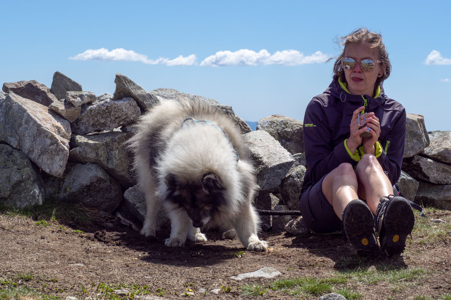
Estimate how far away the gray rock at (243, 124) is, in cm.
630.5
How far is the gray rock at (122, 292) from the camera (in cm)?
239.6
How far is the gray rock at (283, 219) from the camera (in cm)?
497.3
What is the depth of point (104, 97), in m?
5.496
